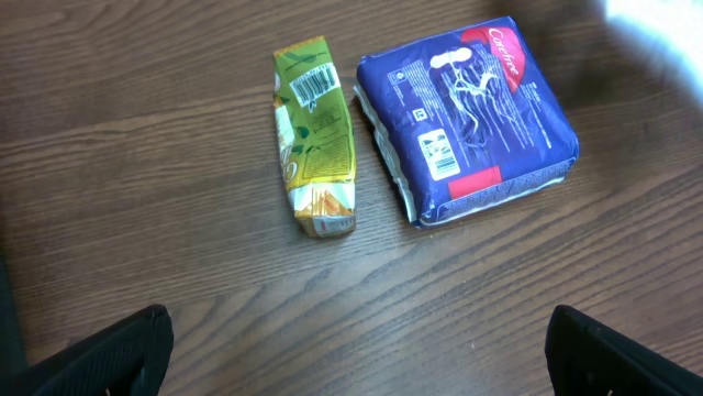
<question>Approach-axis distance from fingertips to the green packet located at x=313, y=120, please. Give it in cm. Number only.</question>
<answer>16.8</answer>
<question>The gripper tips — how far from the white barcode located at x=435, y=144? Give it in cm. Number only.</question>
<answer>16.7</answer>
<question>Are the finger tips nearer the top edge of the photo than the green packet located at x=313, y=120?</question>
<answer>no</answer>
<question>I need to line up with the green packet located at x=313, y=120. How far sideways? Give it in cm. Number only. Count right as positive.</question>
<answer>-2.6</answer>
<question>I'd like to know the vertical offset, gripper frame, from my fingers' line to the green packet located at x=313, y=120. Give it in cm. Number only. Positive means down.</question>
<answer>-1.4</answer>
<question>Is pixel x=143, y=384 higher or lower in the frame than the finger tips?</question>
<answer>lower</answer>
